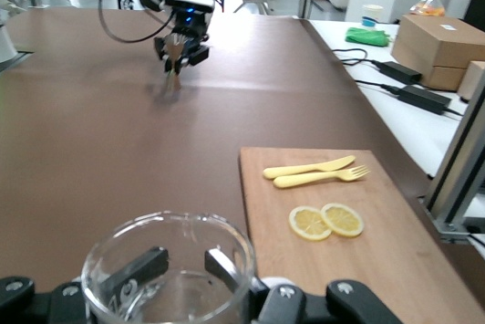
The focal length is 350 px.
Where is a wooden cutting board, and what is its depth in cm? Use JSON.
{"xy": [397, 258], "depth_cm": 43.1}
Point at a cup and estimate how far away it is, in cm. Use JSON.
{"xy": [166, 283], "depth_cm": 14.7}
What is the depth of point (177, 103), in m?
0.800
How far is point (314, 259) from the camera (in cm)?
42.5
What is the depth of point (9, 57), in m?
0.963
